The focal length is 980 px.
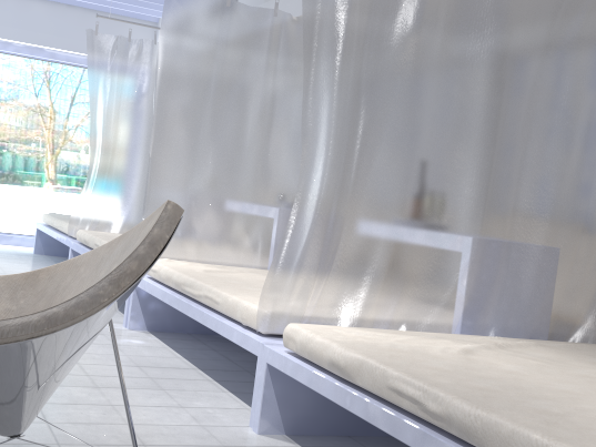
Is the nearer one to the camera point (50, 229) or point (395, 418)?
point (395, 418)

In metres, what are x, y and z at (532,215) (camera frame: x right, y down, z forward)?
(0.91, -0.03, 3.77)

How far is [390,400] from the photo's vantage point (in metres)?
2.49

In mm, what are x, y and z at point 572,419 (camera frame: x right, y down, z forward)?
(592, 426, 2075)

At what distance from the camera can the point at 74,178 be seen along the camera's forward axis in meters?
12.0

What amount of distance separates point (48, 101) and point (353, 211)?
9.02 meters

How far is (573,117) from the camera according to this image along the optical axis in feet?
12.3

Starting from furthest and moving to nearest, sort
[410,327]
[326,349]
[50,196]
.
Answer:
[50,196]
[410,327]
[326,349]

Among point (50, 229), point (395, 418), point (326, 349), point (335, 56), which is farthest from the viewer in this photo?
point (50, 229)

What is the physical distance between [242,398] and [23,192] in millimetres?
8512

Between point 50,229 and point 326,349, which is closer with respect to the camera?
point 326,349

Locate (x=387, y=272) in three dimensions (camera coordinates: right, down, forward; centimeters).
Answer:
(32, 17, 350)

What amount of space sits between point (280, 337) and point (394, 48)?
1115 mm

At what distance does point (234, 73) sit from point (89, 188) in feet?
7.79

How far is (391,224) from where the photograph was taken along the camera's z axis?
11.5ft

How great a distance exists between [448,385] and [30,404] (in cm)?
95

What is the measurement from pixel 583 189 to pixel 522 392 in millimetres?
1612

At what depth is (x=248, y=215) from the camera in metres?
5.66

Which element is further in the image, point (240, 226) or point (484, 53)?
point (240, 226)

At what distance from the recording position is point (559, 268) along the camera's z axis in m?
3.78

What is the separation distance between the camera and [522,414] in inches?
82.2

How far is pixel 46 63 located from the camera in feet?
38.8

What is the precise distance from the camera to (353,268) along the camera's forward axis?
349 centimetres
